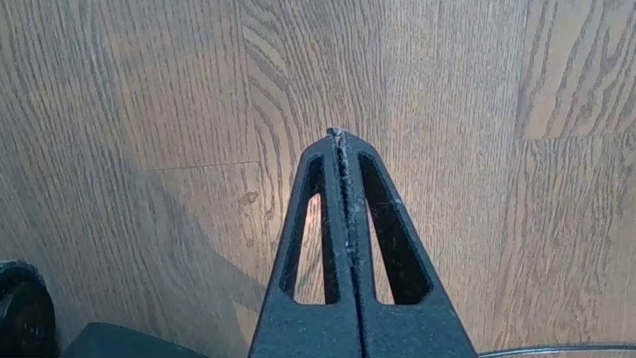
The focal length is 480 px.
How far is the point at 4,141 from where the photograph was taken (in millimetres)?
458

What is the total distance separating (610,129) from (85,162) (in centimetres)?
51.1

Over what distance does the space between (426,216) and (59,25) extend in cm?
39.1

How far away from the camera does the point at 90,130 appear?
0.46 metres

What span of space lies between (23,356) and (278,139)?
1.120 feet

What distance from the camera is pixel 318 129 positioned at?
0.46 m

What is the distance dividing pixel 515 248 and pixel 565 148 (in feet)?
0.38

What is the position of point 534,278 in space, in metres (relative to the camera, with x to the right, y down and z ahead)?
(0.235, 0.108, 0.536)

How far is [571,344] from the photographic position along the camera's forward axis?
0.58m

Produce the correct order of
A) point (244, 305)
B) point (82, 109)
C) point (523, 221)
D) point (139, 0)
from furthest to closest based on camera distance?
point (244, 305) → point (523, 221) → point (82, 109) → point (139, 0)

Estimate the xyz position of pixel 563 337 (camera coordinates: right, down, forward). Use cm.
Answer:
(28.5, 18.5, 57.4)

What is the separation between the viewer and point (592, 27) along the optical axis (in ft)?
1.41

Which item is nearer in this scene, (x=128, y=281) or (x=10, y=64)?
(x=10, y=64)

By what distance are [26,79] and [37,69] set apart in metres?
0.01

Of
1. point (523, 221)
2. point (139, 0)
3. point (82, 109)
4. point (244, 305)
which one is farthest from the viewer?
point (244, 305)

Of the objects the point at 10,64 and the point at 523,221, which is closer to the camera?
the point at 10,64

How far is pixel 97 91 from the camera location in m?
0.44

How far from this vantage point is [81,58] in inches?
16.82

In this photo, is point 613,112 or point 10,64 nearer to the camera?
point 10,64

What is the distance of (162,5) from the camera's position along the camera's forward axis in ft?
1.35

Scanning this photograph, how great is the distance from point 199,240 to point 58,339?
0.23 m

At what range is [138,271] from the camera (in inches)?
20.69

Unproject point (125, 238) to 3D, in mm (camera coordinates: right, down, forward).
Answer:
(-206, 63, 508)
